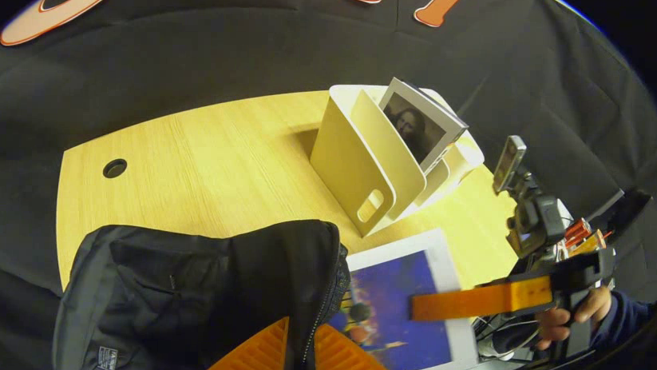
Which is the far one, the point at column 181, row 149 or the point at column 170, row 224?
point at column 181, row 149
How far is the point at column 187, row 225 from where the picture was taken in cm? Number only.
37.2
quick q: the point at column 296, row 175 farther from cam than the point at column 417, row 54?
no
